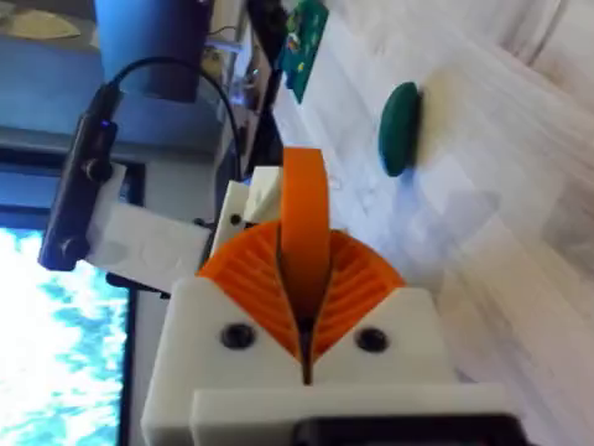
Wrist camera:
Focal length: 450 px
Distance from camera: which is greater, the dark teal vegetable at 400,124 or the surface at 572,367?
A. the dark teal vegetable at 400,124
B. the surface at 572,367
A. the dark teal vegetable at 400,124
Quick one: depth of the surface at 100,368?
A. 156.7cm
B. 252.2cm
B. 252.2cm
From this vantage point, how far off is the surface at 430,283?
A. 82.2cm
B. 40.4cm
B. 40.4cm
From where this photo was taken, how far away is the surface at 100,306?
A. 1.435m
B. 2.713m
B. 2.713m
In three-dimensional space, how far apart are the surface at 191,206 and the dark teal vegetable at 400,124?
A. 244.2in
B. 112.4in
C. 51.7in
B. 112.4in
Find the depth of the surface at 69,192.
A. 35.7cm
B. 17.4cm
A. 35.7cm
